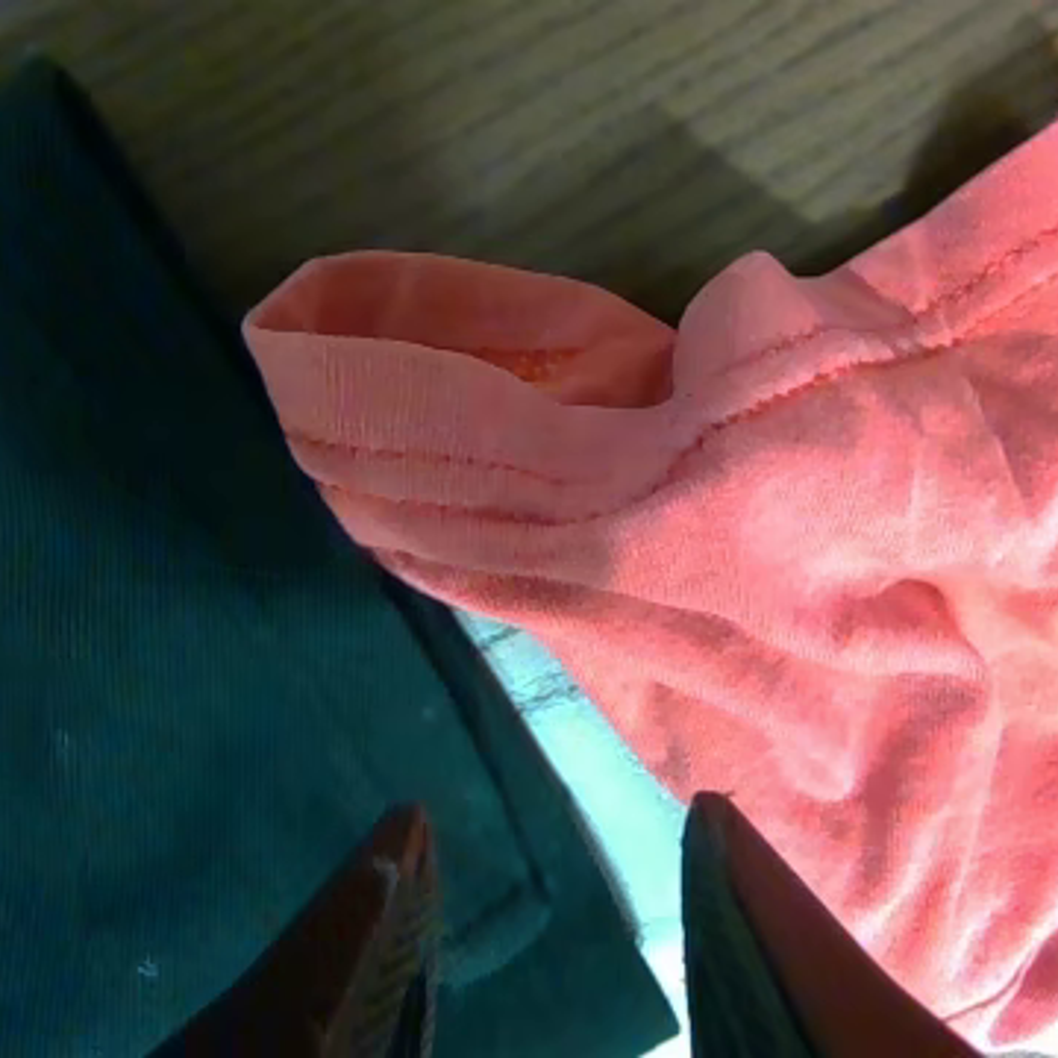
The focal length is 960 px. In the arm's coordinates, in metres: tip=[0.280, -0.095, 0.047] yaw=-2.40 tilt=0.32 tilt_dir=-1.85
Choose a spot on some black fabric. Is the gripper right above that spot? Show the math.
Black fabric: pixel (42, 695)
Spot straight below the gripper: (451, 655)
Offset right in the picture ≈ -0.058 m
Offset up in the picture ≈ 0.000 m
Picture right, in the arm's axes = (cos(yaw), sin(yaw)) = (cos(-2.40), sin(-2.40)) = (-0.737, -0.675)
Picture up, in the arm's axes = (-sin(yaw), cos(yaw)) = (0.675, -0.737)
Move = offset right · picture right + offset up · picture up = -0.058 · (-0.737, -0.675) + 0.000 · (0.675, -0.737) = (0.043, 0.039) m
New position = tip + move = (0.280, -0.095) + (0.043, 0.039) = (0.323, -0.056) m
Distance to move = √(0.043² + 0.039²) = 0.058 m
Lined up (within 0.02 m)? 0.058 ≥ 0.02, so no
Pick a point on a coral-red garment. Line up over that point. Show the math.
Coral-red garment: pixel (903, 533)
Spot straight below the gripper: (451, 655)
Offset right in the picture ≈ 0.056 m
Offset up in the picture ≈ 0.025 m
Picture right, in the arm's axes = (cos(yaw), sin(yaw)) = (cos(-2.40), sin(-2.40)) = (-0.737, -0.675)
Picture up, in the arm's axes = (-sin(yaw), cos(yaw)) = (0.675, -0.737)
Move = offset right · picture right + offset up · picture up = 0.056 · (-0.737, -0.675) + 0.025 · (0.675, -0.737) = (-0.024, -0.056) m
New position = tip + move = (0.280, -0.095) + (-0.024, -0.056) = (0.256, -0.151) m
Distance to move = √((-0.024)² + (-0.056)²) = 0.061 m
Lined up before the move (within 0.02 m)? 0.061 ≥ 0.02, so no
